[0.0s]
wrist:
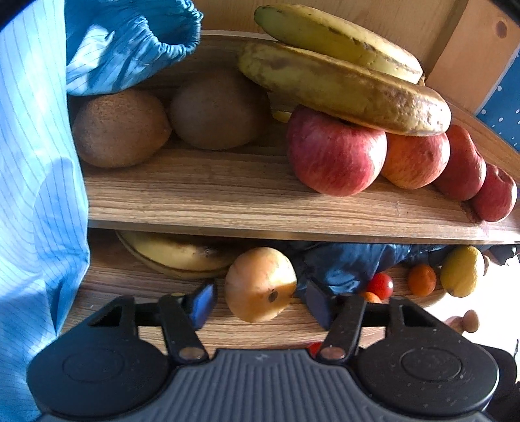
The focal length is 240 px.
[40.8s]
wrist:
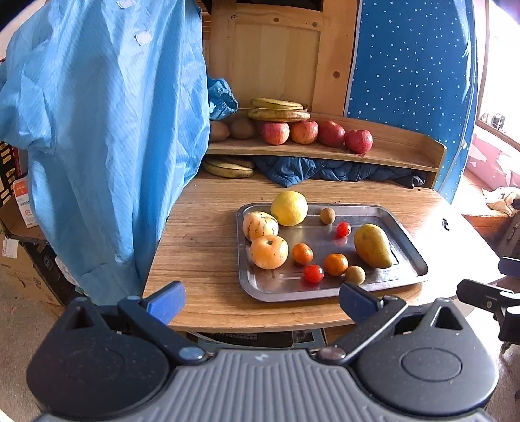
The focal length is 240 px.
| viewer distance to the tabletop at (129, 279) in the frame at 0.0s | 16.3cm |
